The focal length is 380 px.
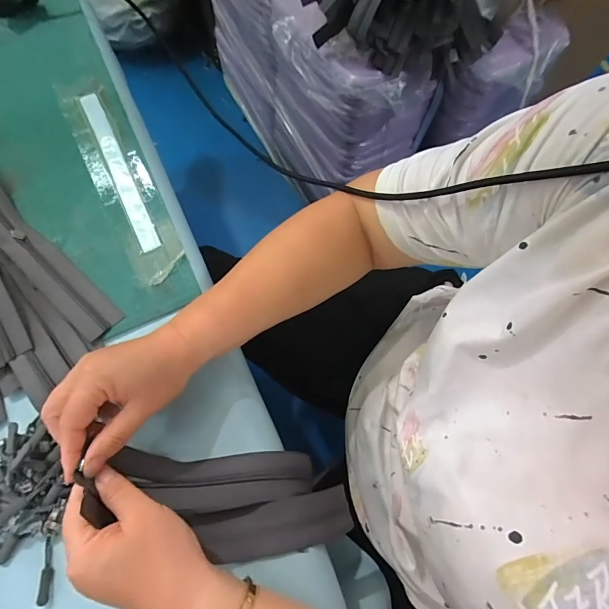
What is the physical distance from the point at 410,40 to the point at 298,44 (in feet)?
0.893

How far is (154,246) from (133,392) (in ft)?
0.543

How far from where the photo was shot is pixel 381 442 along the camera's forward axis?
16.31 inches

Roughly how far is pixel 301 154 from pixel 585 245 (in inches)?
38.62

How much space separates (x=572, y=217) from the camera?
8.62 inches

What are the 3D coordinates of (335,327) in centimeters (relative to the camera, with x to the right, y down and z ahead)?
(4.1, 3.0, 51.0)

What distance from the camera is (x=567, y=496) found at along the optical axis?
22.2 cm

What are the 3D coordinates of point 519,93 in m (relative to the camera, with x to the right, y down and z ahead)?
(0.488, -0.480, 0.874)

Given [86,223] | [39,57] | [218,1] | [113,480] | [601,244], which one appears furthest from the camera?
[218,1]

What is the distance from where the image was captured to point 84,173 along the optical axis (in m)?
0.418

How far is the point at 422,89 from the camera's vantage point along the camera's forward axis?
2.795ft

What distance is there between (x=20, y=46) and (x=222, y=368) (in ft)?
1.511

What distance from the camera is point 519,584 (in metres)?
0.209

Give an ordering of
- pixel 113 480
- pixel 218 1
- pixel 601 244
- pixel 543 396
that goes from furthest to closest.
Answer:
pixel 218 1 → pixel 113 480 → pixel 543 396 → pixel 601 244

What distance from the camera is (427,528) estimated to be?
29.3 centimetres

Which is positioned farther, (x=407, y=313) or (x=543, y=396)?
(x=407, y=313)

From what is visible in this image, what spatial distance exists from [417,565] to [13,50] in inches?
28.66

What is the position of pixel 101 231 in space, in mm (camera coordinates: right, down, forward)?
(-210, -76, 398)

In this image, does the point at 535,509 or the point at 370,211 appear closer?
the point at 535,509

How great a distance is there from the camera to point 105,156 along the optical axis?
0.422 m

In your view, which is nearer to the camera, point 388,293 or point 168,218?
point 168,218

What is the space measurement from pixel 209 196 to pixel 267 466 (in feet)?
3.307

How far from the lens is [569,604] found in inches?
7.57
